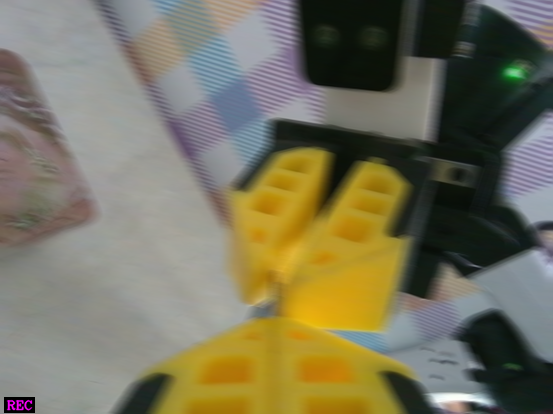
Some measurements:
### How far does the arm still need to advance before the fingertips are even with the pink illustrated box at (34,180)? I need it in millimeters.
200

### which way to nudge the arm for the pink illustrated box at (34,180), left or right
left

